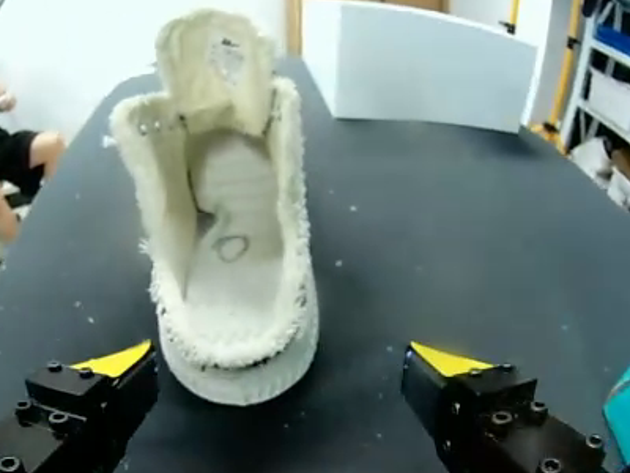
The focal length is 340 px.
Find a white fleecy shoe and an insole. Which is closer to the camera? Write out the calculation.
White fleecy shoe: at (211, 147), depth ~ 21.3 cm
Insole: at (232, 281), depth ~ 18.0 cm
Compare the depths: 18.0 < 21.3
Closer to the camera: insole
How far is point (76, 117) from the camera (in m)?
1.412
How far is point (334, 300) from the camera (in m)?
0.184
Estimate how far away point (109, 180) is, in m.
0.289
